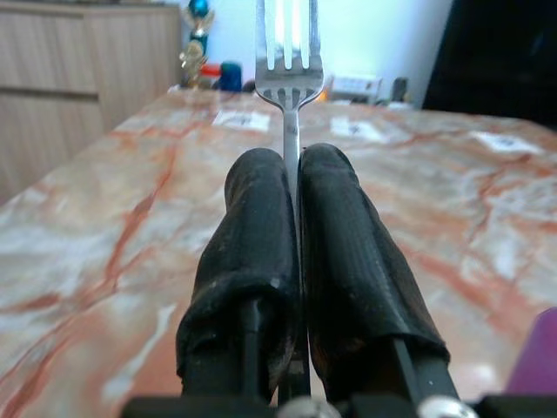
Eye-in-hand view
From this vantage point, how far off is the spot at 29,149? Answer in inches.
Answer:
approximately 34 inches
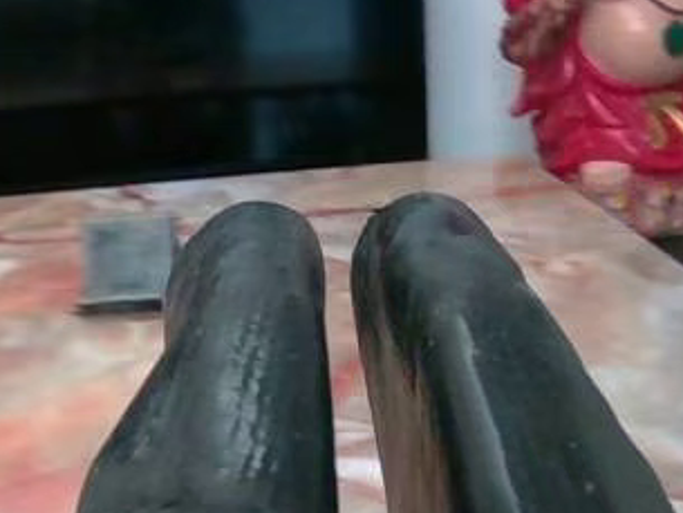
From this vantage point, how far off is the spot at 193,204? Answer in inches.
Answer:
approximately 31 inches
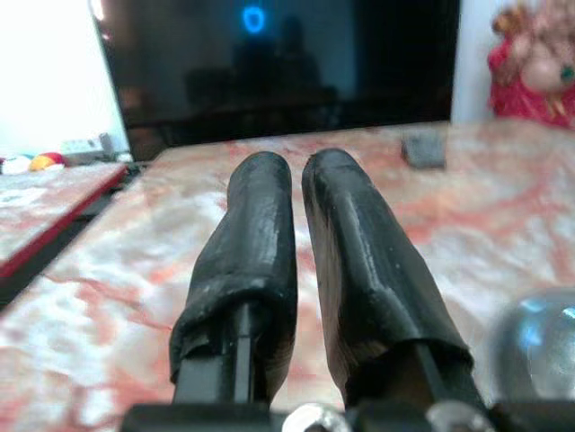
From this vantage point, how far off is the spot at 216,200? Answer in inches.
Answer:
approximately 22 inches
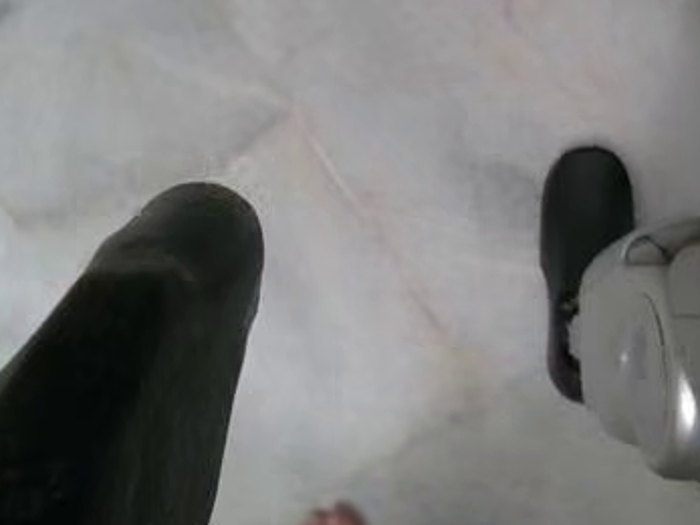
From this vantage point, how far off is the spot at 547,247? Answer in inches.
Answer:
approximately 23 inches
